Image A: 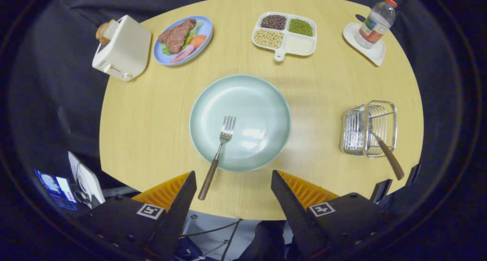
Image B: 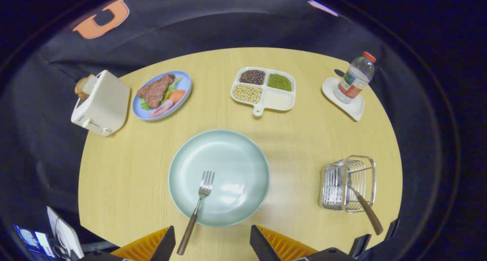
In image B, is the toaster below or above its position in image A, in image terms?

below

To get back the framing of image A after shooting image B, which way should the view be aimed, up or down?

down

